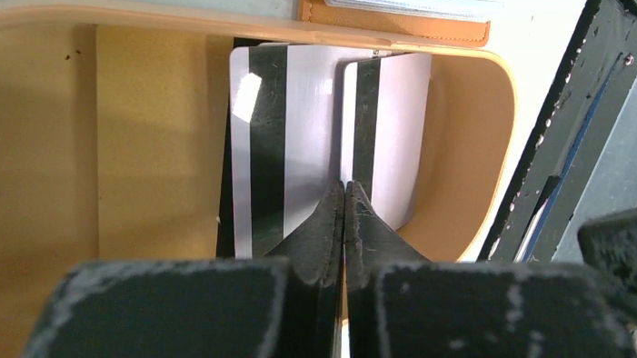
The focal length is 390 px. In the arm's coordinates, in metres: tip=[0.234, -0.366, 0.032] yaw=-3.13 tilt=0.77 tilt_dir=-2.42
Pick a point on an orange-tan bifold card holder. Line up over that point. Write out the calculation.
Orange-tan bifold card holder: pixel (458, 33)
Where the gripper would land: (326, 175)
Gap right in the picture ≈ 0.075 m
Gap up in the picture ≈ 0.049 m
Picture right, in the arm's axes = (cos(yaw), sin(yaw)) = (cos(-3.13), sin(-3.13)) = (-1.000, -0.012)
Picture up, in the arm's axes = (-sin(yaw), cos(yaw)) = (0.012, -1.000)
Move = gap right × picture right + gap up × picture up = 0.075 × (-1.000, -0.012) + 0.049 × (0.012, -1.000) = (-0.074, -0.050) m
Target = tip + move = (0.234, -0.366) + (-0.074, -0.050) = (0.160, -0.416) m
Distance to move = √((-0.074)² + (-0.050)²) = 0.089 m
Lined up before the move (within 0.02 m)? 0.089 ≥ 0.02, so no
